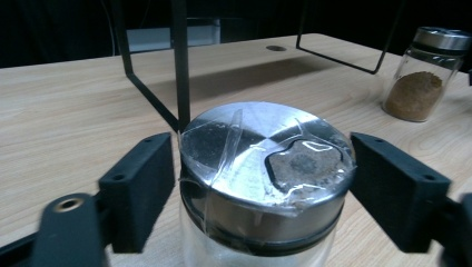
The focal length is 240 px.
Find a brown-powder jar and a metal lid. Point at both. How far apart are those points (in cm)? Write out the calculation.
Brown-powder jar: pixel (436, 51), depth ≈ 25.2 cm
Metal lid: pixel (444, 39), depth ≈ 24.5 cm
Offset in the image plane ≈ 1.1 cm
Depth offset = 25.2 - 24.5 = 0.7 cm
Total distance = sqrt(offset in the image plane^2 + depth offset^2) = sqrt(1.1^2 + 0.7^2) = 1.3 cm
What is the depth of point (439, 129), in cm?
26.3
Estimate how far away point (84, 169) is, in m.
0.192
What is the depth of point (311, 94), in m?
0.318
